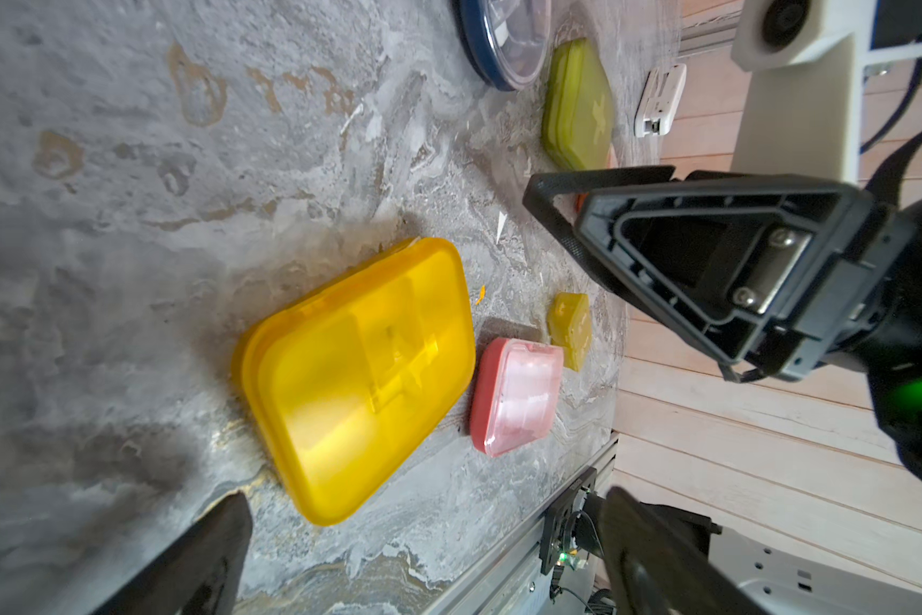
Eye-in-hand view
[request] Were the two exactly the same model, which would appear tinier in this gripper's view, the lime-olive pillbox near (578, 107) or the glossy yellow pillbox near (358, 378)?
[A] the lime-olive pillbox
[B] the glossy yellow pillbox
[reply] A
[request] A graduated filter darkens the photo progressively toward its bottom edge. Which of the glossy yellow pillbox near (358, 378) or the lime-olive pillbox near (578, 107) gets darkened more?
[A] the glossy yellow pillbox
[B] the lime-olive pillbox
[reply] A
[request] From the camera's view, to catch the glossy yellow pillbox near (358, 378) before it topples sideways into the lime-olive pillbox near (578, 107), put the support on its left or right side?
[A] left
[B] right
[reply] B
